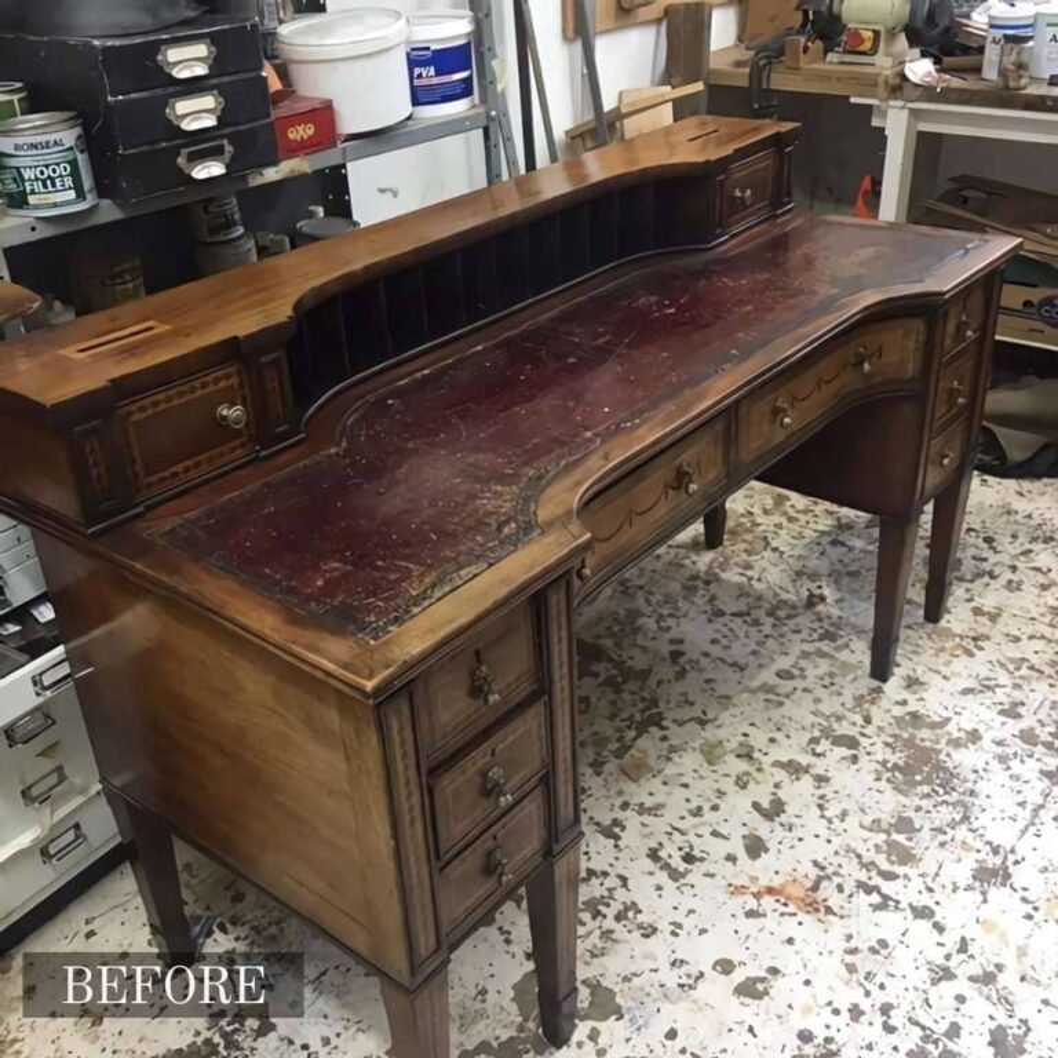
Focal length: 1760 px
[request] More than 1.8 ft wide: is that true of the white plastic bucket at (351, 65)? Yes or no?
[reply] no
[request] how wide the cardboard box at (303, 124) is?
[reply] about 0.5 ft
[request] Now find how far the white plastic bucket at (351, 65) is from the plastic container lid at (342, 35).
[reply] about 0.2 ft
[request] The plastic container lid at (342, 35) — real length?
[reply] about 0.9 ft
